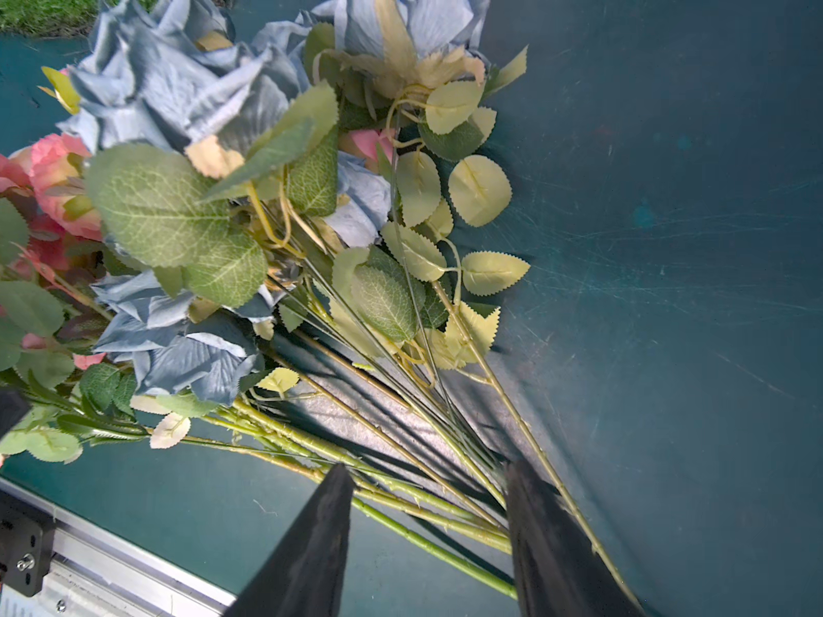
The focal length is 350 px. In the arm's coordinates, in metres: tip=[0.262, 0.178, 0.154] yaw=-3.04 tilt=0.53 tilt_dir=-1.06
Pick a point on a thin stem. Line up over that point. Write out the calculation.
Thin stem: pixel (468, 339)
Where the gripper would land: (471, 378)
Error right in the picture ~ 0.000 m
Error up in the picture ~ 0.025 m
Picture right, in the arm's axes = (cos(yaw), sin(yaw)) = (cos(-3.04), sin(-3.04)) = (-0.995, -0.101)
Picture up, in the arm's axes = (-sin(yaw), cos(yaw)) = (0.101, -0.995)
Move = error right * picture right + error up * picture up = 0.000 * (-0.995, -0.101) + 0.025 * (0.101, -0.995) = (0.003, -0.025) m
Goal = tip + move = (0.262, 0.178) + (0.003, -0.025) = (0.265, 0.153) m
Length of the move = sqrt(0.003**2 + (-0.025)**2) = 0.025 m
Lined up already (within 0.02 m)? 0.025 >= 0.02, so no
